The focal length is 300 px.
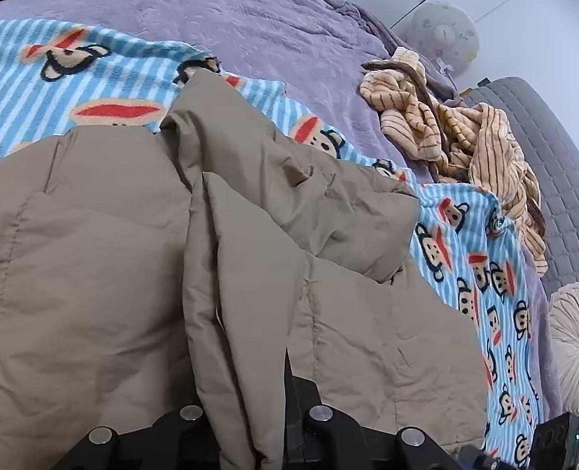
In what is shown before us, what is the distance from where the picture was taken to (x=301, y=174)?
191mm

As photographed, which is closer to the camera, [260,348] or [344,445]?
[344,445]

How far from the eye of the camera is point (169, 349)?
110 mm

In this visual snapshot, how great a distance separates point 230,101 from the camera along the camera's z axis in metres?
0.178

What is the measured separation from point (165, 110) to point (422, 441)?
0.259 metres

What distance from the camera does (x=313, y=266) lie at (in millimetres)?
181

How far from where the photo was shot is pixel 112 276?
0.103 m

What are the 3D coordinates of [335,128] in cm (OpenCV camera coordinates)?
(6.4, -14.6, 38.5)

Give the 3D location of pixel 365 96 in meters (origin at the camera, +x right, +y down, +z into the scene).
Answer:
(0.147, -0.267, 0.508)

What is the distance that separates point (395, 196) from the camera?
26.1cm

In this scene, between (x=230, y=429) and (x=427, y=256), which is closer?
(x=230, y=429)

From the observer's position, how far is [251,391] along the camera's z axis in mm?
70

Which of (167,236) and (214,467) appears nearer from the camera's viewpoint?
(214,467)

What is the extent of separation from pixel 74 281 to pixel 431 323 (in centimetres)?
27.4

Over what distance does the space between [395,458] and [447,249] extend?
406 mm

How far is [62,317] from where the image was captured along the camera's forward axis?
84 millimetres

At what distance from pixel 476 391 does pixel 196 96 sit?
367 millimetres

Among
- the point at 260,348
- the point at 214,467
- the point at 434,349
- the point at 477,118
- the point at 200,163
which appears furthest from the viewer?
the point at 477,118

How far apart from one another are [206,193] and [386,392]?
17.6 centimetres

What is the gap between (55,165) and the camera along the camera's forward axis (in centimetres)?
11.0

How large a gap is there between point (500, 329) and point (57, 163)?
2.162 feet

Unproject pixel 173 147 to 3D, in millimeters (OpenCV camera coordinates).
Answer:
(-68, -55, 164)

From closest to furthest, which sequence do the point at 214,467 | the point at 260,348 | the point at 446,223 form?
the point at 214,467, the point at 260,348, the point at 446,223
